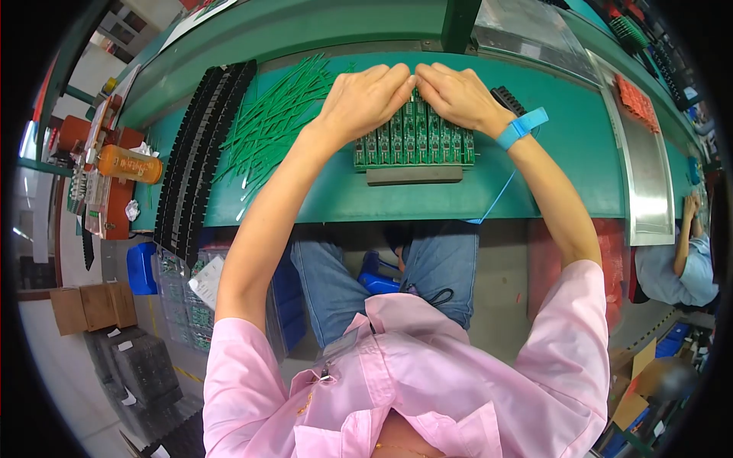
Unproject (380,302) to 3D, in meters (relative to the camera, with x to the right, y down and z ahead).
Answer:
(0.022, 0.154, 0.485)

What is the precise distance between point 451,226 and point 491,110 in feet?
1.080

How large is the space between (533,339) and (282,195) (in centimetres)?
32.3

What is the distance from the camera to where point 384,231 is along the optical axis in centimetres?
108.0

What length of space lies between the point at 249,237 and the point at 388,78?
0.739 ft

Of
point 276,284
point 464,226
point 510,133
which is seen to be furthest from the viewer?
point 276,284

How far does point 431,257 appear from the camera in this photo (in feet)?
1.768

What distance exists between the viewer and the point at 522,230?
0.935 meters

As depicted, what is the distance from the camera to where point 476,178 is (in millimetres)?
317

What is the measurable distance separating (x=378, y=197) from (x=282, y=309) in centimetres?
61.5

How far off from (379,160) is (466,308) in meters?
0.399

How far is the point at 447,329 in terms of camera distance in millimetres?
411

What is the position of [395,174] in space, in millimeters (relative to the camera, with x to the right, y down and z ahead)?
(34, -74, 307)

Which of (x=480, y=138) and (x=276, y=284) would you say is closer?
(x=480, y=138)

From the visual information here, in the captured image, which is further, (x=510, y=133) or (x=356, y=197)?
(x=356, y=197)

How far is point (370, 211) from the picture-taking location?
1.086 feet

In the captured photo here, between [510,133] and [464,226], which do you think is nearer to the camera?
[510,133]

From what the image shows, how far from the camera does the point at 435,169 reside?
11.83 inches

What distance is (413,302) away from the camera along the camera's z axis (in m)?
0.478

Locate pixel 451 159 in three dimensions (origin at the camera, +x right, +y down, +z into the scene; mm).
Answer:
(110, -96, 297)

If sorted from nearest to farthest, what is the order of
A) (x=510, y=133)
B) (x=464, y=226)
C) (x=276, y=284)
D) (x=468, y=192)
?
(x=510, y=133) → (x=468, y=192) → (x=464, y=226) → (x=276, y=284)

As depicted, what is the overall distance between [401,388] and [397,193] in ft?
0.836

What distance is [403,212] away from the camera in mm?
329
